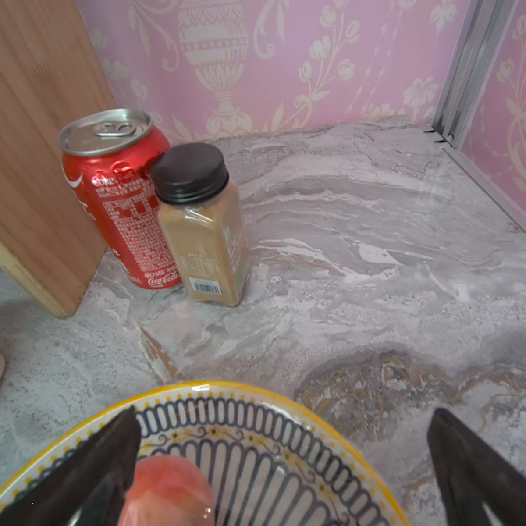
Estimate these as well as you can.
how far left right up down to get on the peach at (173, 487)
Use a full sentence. The in-plane displacement between the gripper axis and the peach at (173, 487) amounts to 1.7 in to the left and 1.6 in down.
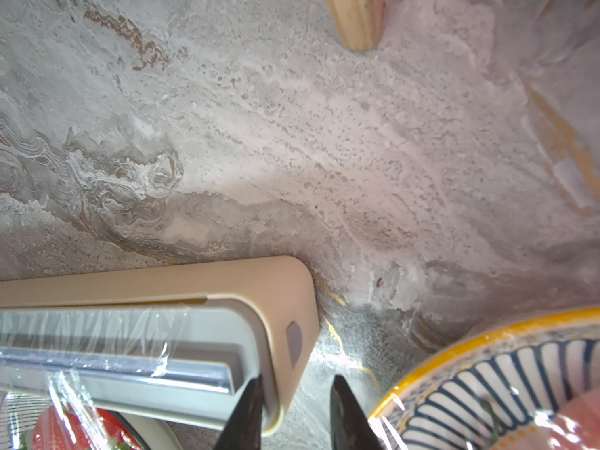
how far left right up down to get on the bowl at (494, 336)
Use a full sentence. The in-plane displacement between the gripper axis and the bowl at (494, 336) amounts to 2.6 in to the right and 0.8 in up.
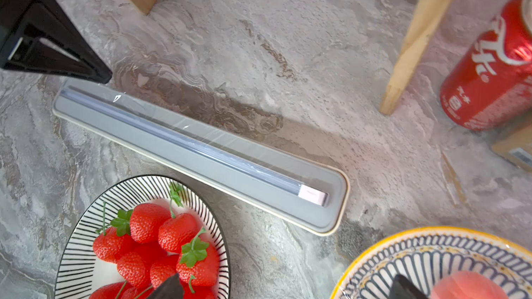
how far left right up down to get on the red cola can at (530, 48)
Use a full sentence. The in-plane displacement between the gripper axis and the red cola can at (530, 48) amounts to 5.8 in to the right and 3.0 in up.
